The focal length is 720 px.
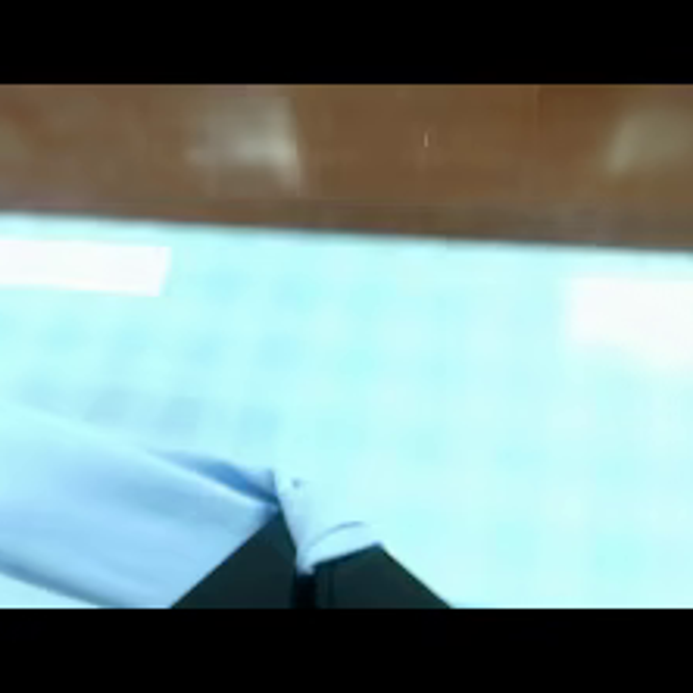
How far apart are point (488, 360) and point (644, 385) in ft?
0.436

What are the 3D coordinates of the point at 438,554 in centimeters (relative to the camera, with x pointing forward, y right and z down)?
(57.6, 7.4, 16.8)

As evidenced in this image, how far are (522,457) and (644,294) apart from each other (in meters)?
0.201

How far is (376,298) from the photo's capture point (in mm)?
718

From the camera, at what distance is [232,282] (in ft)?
2.434

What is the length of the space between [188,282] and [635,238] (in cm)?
44.3

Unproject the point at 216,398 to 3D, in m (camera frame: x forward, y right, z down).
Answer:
(0.671, -0.123, 0.049)

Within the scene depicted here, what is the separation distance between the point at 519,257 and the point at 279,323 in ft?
0.804

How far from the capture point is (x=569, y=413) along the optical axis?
25.02 inches

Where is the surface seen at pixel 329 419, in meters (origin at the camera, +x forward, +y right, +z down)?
(0.650, -0.016, 0.067)

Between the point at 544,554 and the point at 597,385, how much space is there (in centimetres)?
16.3

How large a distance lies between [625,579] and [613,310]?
0.813 feet

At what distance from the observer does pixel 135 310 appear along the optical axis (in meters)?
0.732

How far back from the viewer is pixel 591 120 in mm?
636

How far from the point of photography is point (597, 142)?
65.3 cm

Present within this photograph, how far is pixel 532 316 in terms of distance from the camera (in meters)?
0.685

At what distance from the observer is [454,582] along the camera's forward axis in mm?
563

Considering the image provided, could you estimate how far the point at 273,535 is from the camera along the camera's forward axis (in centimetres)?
16.5
